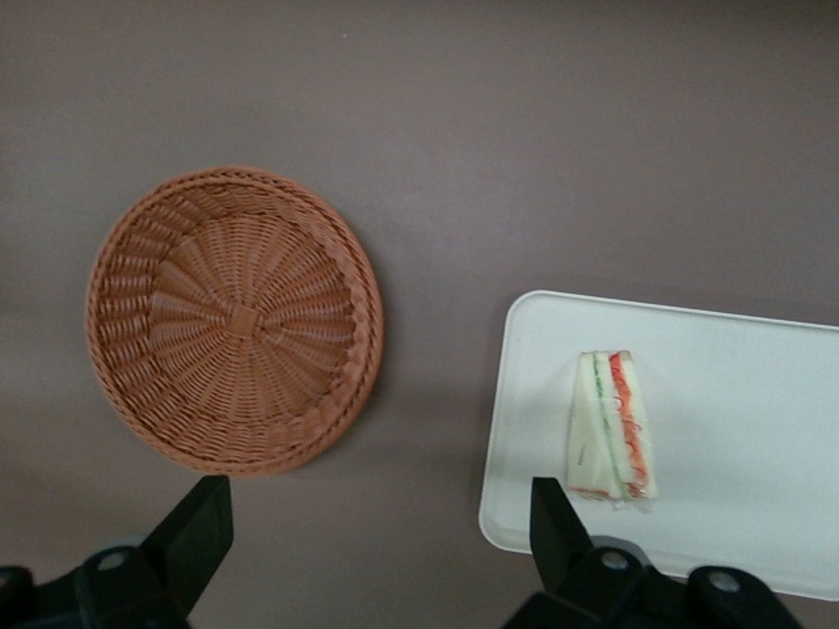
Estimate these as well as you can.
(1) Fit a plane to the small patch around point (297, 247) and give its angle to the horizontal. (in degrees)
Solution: 7 degrees
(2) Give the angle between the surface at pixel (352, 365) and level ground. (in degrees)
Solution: 57 degrees
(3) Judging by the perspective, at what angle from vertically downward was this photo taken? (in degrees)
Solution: 6 degrees
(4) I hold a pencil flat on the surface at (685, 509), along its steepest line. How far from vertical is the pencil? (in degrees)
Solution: 90 degrees
